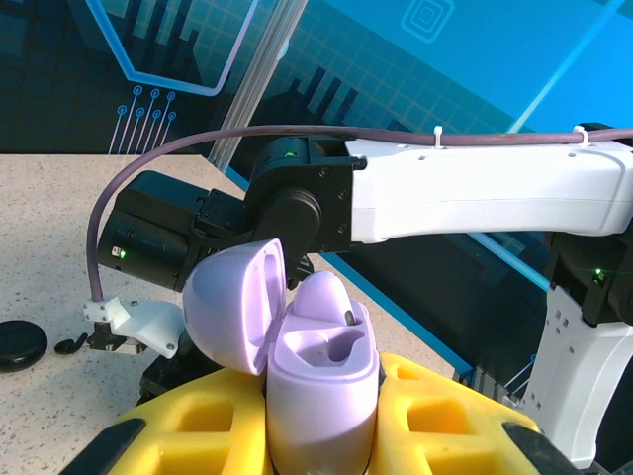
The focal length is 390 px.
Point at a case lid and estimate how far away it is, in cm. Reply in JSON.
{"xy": [233, 292], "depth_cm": 6.6}
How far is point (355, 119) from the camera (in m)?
0.78
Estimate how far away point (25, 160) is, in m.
0.56
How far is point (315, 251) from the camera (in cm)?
24.0
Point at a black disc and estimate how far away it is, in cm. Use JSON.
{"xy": [23, 338], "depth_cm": 33.5}
